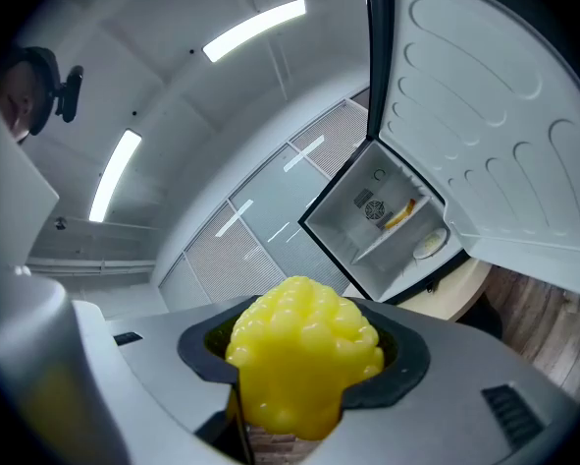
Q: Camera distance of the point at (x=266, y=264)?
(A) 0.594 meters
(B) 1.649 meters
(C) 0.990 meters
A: (B) 1.649 meters
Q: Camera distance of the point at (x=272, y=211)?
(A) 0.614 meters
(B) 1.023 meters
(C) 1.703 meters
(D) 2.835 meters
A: (C) 1.703 meters
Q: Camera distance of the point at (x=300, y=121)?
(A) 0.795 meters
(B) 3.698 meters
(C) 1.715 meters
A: (C) 1.715 meters
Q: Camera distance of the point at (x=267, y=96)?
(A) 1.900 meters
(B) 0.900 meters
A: (A) 1.900 meters
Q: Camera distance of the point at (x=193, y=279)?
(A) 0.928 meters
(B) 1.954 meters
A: (B) 1.954 meters
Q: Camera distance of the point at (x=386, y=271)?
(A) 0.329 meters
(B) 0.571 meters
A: (B) 0.571 meters
